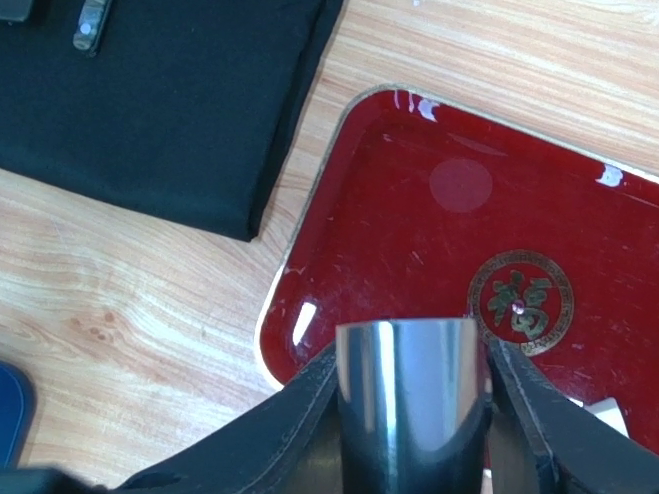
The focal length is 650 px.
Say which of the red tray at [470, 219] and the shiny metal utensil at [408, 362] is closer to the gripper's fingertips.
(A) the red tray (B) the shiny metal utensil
(B) the shiny metal utensil
